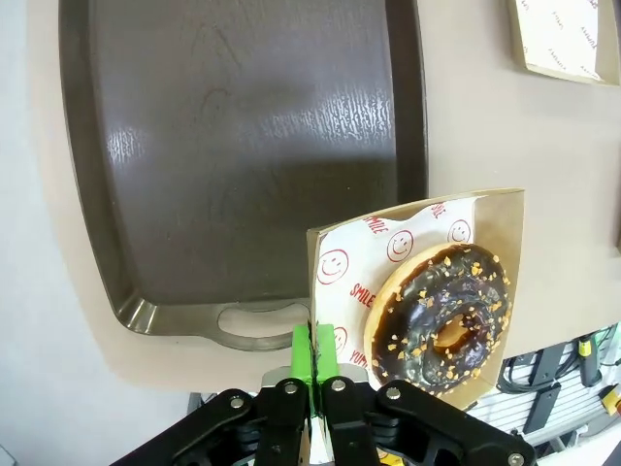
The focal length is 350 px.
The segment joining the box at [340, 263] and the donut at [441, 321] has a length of 6.0 cm.
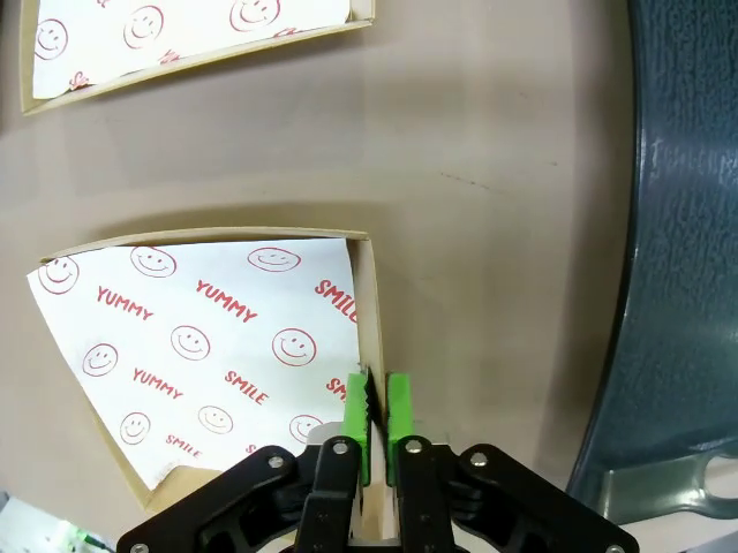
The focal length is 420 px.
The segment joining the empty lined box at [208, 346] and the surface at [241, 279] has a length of 3.8 cm.
